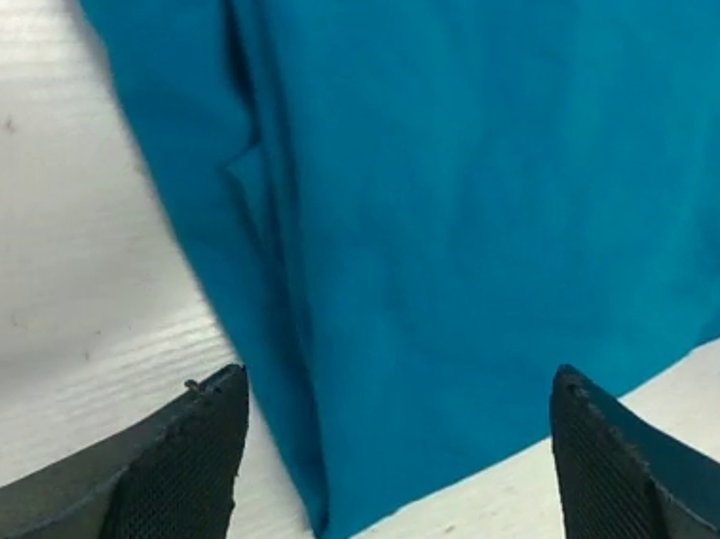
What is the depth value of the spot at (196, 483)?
11.9 cm from the camera.
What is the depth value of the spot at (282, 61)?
18.1 cm from the camera.
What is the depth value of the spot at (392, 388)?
21.6 cm from the camera.
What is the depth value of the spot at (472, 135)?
21.9 cm from the camera.
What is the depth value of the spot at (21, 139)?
18.0 cm from the camera.
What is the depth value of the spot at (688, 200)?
25.9 cm from the camera.
